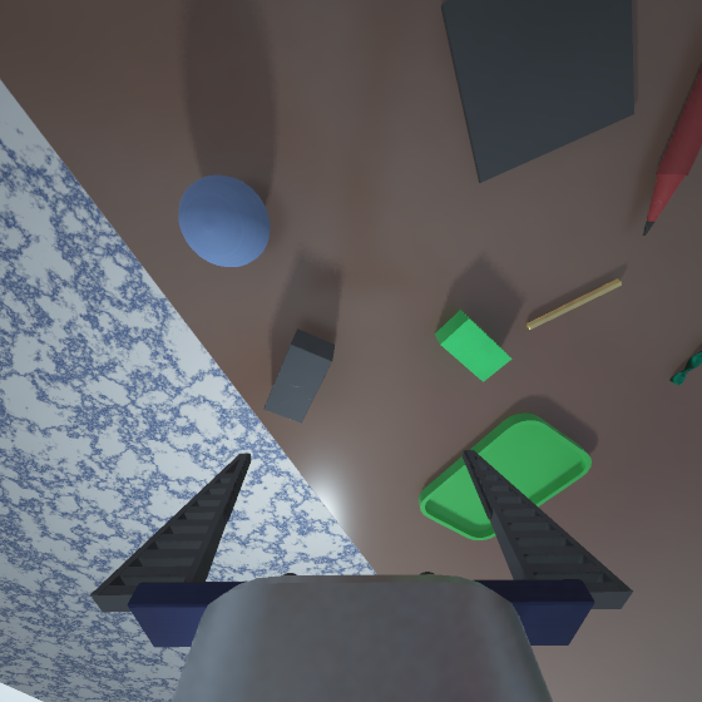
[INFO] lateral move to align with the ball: left 78mm
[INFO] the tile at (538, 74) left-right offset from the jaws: right 112mm
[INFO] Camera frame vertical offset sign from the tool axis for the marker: up
